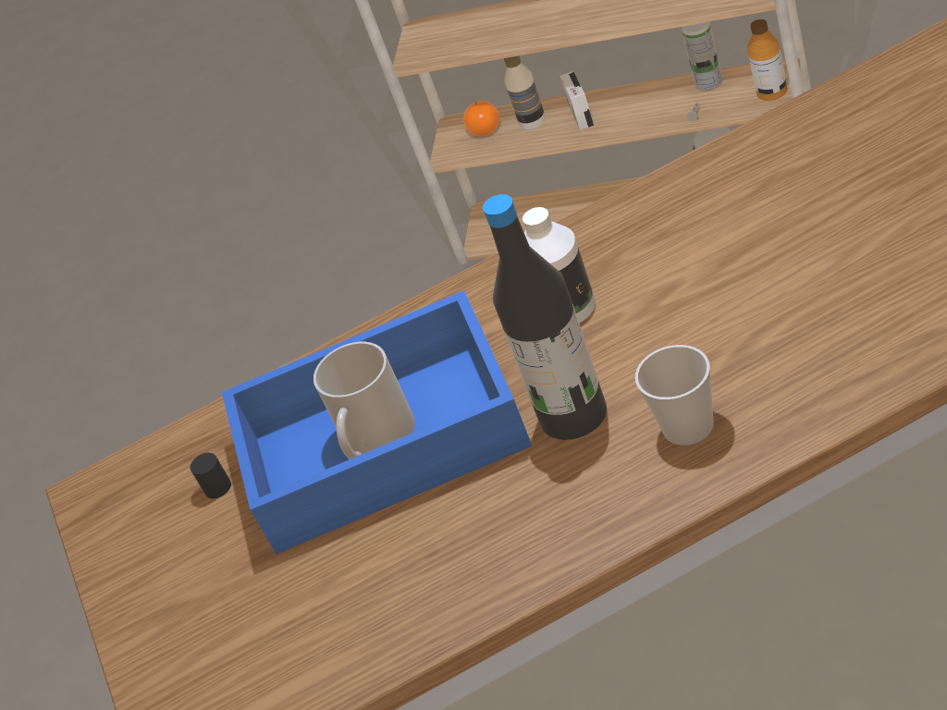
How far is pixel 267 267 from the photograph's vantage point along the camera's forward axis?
351.8cm

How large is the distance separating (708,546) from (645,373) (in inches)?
39.49

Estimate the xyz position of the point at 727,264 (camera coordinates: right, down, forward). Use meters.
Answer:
(0.293, -0.104, 1.884)

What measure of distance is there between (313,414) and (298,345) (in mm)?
1411

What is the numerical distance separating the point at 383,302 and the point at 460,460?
1.59 m

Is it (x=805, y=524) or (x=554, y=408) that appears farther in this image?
(x=805, y=524)

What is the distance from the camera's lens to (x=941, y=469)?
2.61 m

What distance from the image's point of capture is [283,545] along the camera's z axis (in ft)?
5.77

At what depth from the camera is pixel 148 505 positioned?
1.88 metres

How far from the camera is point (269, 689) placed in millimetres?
1632

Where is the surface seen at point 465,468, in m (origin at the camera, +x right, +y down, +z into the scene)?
(-0.008, 0.122, 1.761)

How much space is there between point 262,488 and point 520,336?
342 millimetres

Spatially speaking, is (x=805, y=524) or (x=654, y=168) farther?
(x=654, y=168)

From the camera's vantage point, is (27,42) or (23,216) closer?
(23,216)

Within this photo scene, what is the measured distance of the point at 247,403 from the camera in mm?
1869

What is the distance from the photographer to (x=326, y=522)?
175.5 cm

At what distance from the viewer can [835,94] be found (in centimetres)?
205.2
